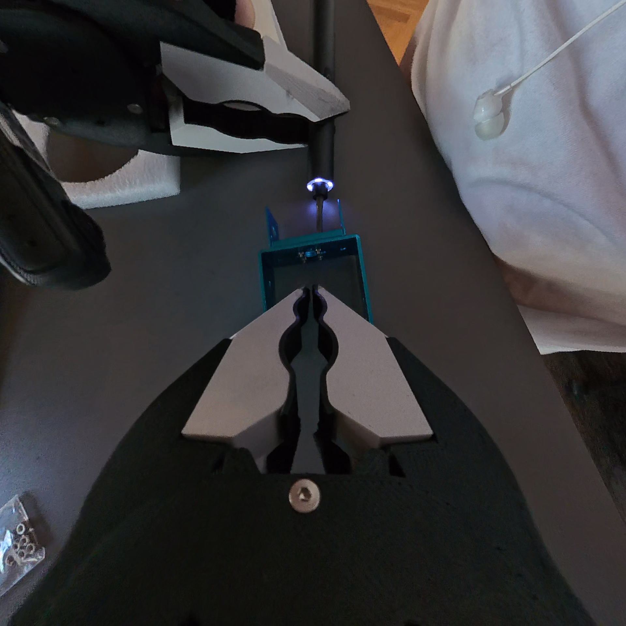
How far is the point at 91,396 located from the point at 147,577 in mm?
164

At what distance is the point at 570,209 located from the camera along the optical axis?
0.405 feet

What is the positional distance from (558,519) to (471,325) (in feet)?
0.342

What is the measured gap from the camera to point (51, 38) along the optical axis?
0.091 meters

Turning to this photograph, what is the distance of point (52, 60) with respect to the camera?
0.322 feet

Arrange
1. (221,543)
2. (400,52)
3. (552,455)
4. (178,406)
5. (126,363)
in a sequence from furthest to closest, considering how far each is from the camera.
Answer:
(400,52)
(126,363)
(552,455)
(178,406)
(221,543)

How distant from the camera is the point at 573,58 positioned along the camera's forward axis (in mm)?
106

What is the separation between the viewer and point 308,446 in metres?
0.148

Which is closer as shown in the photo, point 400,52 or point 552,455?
point 552,455

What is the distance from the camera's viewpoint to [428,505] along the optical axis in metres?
0.049

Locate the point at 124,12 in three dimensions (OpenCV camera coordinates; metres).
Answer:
(-0.064, -0.102, 0.089)

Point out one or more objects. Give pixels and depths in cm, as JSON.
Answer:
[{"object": "dark grey table", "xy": [152, 321], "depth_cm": 16.7}, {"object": "white shirt", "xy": [525, 186], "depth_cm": 13.2}, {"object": "white foam block", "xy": [128, 183], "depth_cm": 17.4}, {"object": "white earbud", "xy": [489, 113], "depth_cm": 13.0}, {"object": "blue metal bracket assembly", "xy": [359, 271], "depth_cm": 15.2}]

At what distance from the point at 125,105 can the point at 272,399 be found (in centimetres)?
15.2

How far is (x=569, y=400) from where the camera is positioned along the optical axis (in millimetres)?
1070

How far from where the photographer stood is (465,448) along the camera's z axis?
0.202 ft

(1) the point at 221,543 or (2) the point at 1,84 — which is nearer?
(1) the point at 221,543

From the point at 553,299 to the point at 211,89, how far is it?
0.215m

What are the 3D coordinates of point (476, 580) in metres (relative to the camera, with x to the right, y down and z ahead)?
(0.025, 0.041, 0.040)
